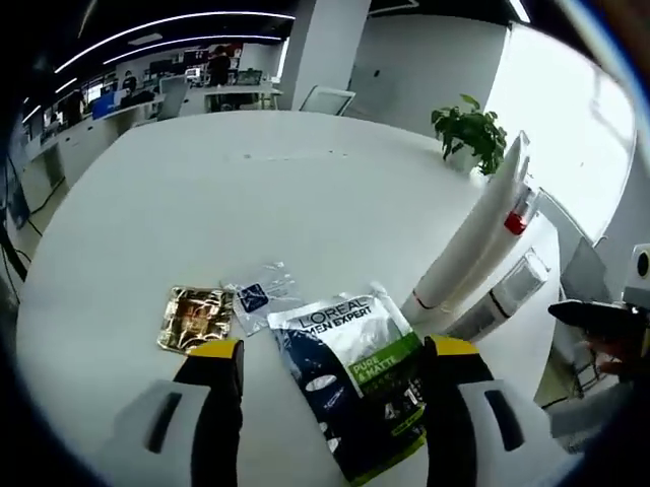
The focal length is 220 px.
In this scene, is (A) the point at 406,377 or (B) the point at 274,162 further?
(B) the point at 274,162

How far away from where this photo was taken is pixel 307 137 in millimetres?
553

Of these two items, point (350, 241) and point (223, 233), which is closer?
point (223, 233)

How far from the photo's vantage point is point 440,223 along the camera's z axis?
355 millimetres

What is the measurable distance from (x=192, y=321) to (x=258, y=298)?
0.064m

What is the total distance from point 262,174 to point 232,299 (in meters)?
0.242

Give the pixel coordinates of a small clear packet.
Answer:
(259, 296)

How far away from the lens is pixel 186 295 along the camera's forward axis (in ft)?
0.525

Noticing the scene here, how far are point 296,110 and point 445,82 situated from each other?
191.5cm

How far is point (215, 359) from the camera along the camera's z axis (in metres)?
0.077

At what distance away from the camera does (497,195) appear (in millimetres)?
96

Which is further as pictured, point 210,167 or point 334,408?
point 210,167

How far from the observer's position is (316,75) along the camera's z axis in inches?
81.90

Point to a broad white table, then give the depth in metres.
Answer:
[305,184], 0.346 metres

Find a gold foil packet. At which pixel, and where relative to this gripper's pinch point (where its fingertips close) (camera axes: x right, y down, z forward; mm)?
(196, 315), offset (-111, 11, 26)

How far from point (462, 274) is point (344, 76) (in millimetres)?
3087

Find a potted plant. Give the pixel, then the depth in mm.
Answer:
[470,132], 616 mm

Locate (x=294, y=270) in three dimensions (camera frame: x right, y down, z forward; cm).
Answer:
(-3.6, 2.8, 21.2)

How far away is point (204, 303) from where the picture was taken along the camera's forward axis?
6.32 inches

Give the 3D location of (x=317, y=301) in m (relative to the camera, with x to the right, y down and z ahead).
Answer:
(-0.011, 0.054, 0.191)

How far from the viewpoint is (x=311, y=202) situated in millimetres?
307
